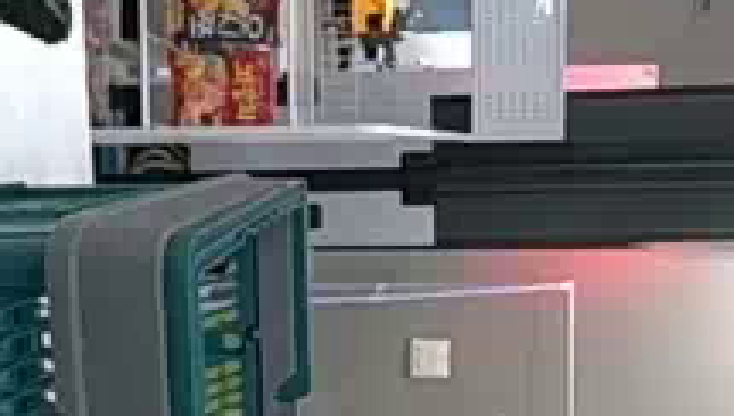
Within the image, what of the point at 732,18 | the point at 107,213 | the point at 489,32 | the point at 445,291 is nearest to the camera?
the point at 107,213

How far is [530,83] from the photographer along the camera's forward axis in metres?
1.558

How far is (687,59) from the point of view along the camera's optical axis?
4298 mm

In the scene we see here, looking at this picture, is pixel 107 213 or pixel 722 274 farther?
pixel 722 274

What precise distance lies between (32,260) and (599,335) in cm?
222.2

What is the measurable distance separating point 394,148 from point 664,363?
3.551ft

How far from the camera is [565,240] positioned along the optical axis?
65.38 inches

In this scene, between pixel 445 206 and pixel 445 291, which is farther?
pixel 445 291

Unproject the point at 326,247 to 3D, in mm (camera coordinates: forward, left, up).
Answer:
(2391, 132, -128)

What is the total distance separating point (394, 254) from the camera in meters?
2.343

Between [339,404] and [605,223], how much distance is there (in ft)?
3.782

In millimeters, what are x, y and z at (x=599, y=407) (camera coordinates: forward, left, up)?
(2329, -737, -635)

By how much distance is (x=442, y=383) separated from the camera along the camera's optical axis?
7.754 ft

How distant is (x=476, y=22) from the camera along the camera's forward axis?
155.5cm

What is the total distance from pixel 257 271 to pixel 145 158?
6.367 ft

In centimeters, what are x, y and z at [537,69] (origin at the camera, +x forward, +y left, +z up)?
(155.5, -35.7, 28.9)

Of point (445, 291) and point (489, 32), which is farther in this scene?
point (445, 291)

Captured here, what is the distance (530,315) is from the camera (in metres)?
2.329

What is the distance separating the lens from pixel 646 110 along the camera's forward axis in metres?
1.614

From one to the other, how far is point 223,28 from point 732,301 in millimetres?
1732

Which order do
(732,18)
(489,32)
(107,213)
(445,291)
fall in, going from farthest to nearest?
(732,18), (445,291), (489,32), (107,213)

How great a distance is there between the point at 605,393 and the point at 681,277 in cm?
43.2

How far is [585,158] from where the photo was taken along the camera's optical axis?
1.535 metres
